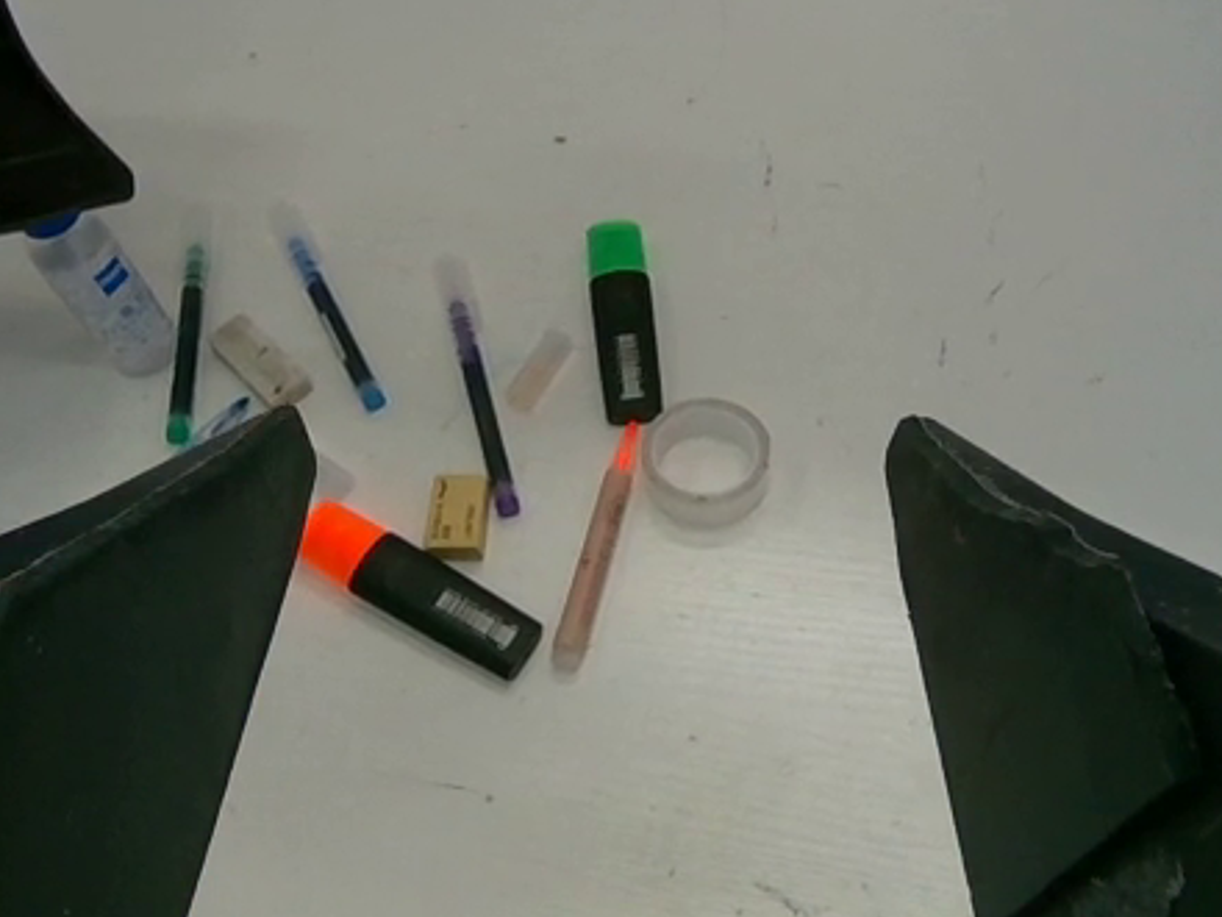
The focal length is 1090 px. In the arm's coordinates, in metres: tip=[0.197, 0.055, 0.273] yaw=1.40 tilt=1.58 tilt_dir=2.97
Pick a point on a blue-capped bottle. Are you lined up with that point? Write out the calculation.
Blue-capped bottle: pixel (76, 254)
Spot straight below the gripper: (694, 886)
Offset right in the image: about -0.241 m
Offset up in the image: about 0.215 m
Image right, in the arm's axes = (cos(yaw), sin(yaw)) = (cos(1.40), sin(1.40)) = (0.170, 0.985)
Image up, in the arm's axes = (-sin(yaw), cos(yaw)) = (-0.985, 0.170)
Move = offset right * image right + offset up * image up = -0.241 * (0.170, 0.985) + 0.215 * (-0.985, 0.170) = (-0.253, -0.201) m
New position = tip + move = (0.197, 0.055) + (-0.253, -0.201) = (-0.056, -0.146) m
Distance to move = sqrt((-0.253)^2 + (-0.201)^2) = 0.323 m
Lined up (within 0.02 m)? 0.323 >= 0.02, so no
